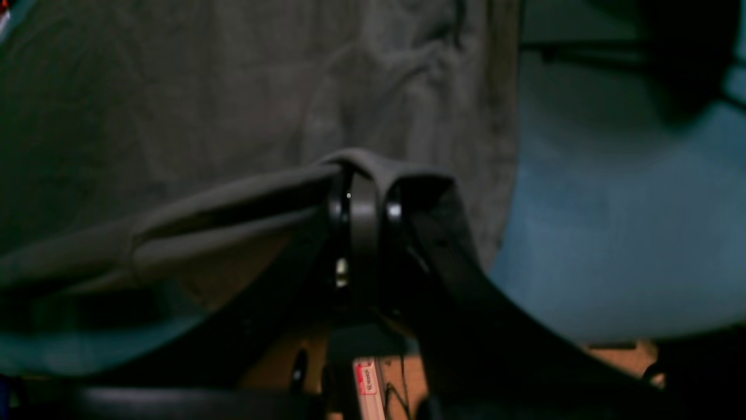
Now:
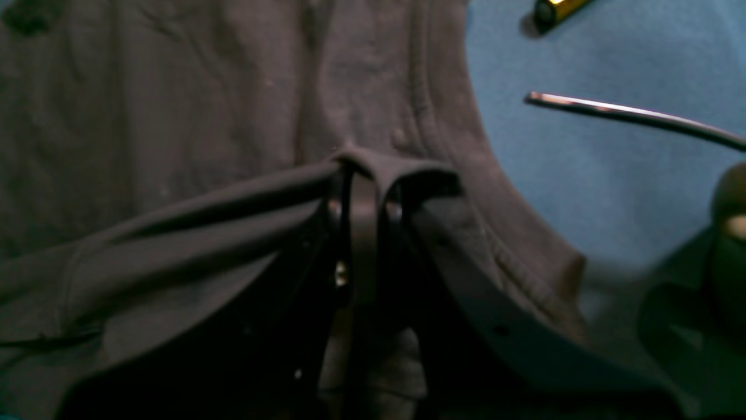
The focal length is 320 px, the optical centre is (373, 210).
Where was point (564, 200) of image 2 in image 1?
out of view
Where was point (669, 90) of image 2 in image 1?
out of view
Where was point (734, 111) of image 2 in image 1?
out of view
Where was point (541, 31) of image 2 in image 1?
out of view
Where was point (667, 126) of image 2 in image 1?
out of view
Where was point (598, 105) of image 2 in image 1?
out of view
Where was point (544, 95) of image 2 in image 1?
out of view
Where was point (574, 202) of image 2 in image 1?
out of view
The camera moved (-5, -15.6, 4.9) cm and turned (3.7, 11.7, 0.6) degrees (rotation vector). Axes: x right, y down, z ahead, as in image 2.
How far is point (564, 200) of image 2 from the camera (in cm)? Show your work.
Same point in image 1: out of view, so can't triangulate
Estimated depth ≈ 14.3 cm
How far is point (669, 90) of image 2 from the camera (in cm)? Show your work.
Same point in image 1: out of view, so can't triangulate
Estimated depth ≈ 14.4 cm
